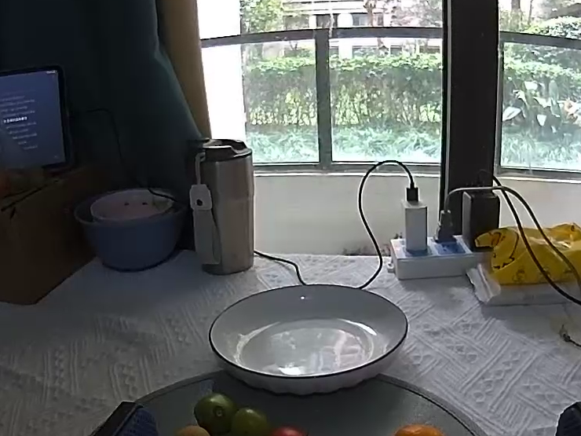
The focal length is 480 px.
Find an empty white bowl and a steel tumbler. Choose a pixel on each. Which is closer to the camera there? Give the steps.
Empty white bowl: pixel (307, 339), depth ~ 45.3 cm
Steel tumbler: pixel (222, 205), depth ~ 56.5 cm
Comparison: 45.3 < 56.5
Closer to the camera: empty white bowl
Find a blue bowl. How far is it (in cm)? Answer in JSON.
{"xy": [130, 228], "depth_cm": 55.7}
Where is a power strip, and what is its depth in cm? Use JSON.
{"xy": [433, 261], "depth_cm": 58.0}
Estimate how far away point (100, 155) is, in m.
0.672
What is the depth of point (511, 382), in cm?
38.8
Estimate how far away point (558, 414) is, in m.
0.345
